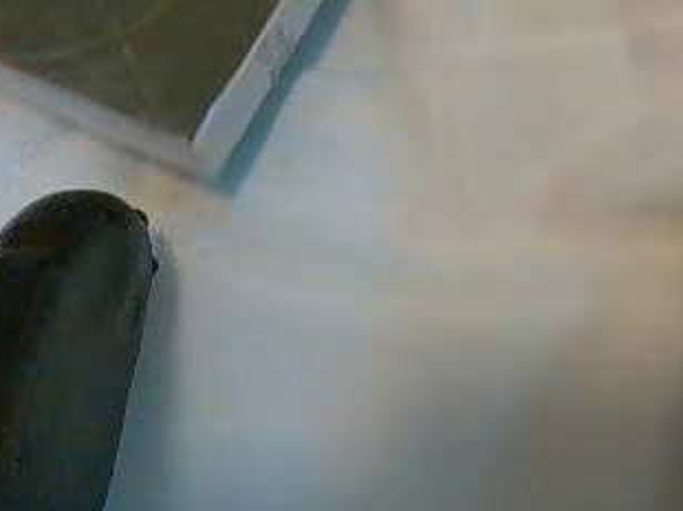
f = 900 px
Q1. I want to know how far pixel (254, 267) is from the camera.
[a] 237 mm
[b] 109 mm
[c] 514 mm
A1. b

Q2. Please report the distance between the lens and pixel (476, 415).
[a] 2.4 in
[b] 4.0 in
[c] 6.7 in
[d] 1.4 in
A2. b

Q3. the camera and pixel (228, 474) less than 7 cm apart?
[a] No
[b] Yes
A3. a

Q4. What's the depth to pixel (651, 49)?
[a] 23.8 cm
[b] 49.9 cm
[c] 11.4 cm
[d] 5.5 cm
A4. c

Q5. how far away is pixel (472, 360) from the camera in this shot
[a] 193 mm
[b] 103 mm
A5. b

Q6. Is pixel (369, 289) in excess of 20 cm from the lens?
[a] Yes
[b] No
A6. b

